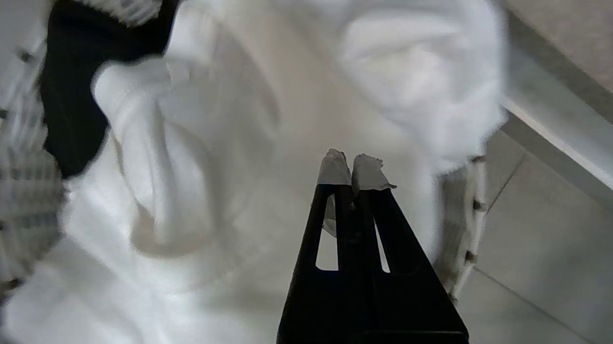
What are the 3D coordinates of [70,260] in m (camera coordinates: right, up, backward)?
(-0.165, -0.062, -0.249)

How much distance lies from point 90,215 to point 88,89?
0.297 ft

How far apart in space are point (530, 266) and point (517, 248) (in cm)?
4.9

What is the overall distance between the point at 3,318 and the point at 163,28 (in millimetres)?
230

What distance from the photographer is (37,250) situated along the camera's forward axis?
278 millimetres

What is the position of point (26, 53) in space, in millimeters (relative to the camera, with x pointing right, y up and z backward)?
(-193, 82, -250)

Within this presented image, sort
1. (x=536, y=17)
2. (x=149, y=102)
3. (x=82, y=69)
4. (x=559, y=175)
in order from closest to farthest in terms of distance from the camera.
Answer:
(x=149, y=102)
(x=82, y=69)
(x=536, y=17)
(x=559, y=175)

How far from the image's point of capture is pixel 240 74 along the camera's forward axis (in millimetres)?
197

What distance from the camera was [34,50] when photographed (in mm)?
251

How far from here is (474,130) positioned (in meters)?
0.20

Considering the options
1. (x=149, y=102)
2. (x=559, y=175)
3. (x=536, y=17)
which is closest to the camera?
(x=149, y=102)

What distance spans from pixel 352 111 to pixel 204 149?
3.19 inches

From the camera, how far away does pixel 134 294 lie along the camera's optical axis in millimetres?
242

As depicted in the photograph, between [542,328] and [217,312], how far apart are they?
760 mm

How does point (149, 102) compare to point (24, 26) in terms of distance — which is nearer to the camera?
point (149, 102)

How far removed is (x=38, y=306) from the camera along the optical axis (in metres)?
0.24

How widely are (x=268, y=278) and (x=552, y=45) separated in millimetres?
353

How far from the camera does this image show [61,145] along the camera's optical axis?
277 millimetres

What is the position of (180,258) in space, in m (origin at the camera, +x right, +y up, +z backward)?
(-0.063, -0.044, -0.179)

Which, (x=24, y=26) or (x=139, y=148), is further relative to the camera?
(x=24, y=26)

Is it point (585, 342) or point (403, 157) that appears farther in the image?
point (585, 342)

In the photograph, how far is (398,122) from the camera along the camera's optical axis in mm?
185

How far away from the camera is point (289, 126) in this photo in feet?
0.60
